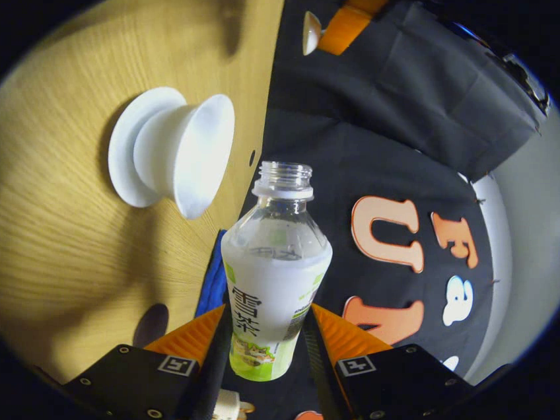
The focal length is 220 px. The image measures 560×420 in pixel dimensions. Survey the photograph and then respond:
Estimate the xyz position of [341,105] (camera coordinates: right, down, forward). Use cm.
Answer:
(23.9, -44.5, 68.6)

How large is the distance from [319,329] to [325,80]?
792 millimetres

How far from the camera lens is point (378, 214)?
0.658m

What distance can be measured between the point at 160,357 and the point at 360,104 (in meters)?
0.880

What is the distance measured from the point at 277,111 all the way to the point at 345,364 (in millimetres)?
815

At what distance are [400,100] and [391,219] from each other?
21.01 inches

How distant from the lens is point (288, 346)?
0.382 feet

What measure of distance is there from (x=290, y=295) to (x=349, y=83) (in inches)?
31.83

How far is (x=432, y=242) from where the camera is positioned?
641 millimetres

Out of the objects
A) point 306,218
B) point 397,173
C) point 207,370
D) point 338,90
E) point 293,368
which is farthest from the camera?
point 397,173

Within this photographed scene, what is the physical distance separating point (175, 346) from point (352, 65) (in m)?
0.931

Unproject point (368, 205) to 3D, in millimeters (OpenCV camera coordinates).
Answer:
(301, -20, 670)

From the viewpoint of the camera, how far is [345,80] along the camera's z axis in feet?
1.982

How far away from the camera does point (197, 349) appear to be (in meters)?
0.075

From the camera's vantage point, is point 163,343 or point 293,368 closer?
point 163,343

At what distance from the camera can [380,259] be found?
577 millimetres

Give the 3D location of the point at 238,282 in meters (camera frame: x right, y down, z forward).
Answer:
(-0.019, 0.038, 0.092)

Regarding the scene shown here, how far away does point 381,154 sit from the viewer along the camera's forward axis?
78.5 cm

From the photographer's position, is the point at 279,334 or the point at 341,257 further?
the point at 341,257

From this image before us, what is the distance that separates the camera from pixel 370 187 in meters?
0.704

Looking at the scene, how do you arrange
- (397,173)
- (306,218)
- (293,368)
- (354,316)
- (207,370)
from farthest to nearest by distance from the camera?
(397,173)
(354,316)
(293,368)
(306,218)
(207,370)

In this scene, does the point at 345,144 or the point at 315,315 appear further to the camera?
the point at 345,144

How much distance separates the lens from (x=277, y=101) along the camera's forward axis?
67.1 cm
